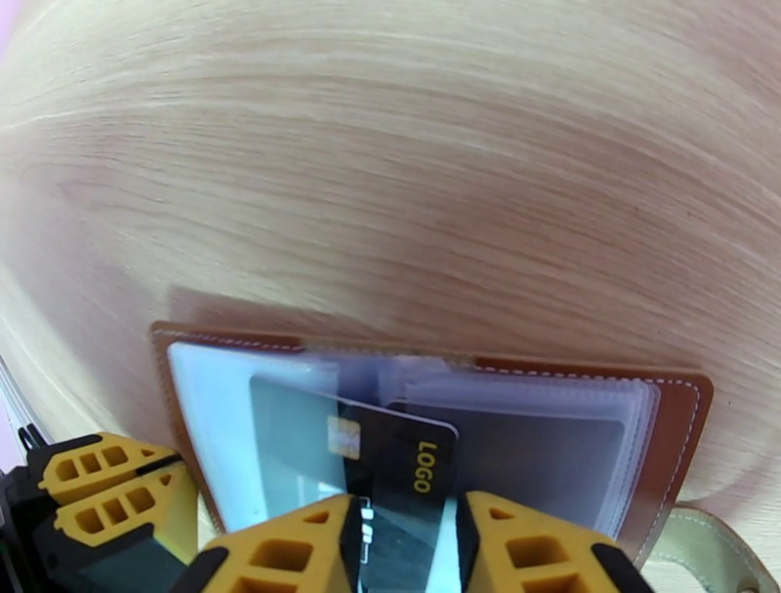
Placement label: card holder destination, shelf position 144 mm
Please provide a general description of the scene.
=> A yellow and black gripper is positioned over an open card holder with brown edges and clear plastic sleeves, which rests on a light wood-grain surface. A dark card bearing a chip sits partly within one of the sleeves. Another yellow and black mechanical part is visible at the lower left.
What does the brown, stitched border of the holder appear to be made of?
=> Leather or imitation leather
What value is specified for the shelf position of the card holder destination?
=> The specified shelf position is 144 mm.
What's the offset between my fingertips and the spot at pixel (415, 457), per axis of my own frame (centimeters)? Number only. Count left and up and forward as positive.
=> 0.0, 1.2, 0.7
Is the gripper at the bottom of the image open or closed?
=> Open
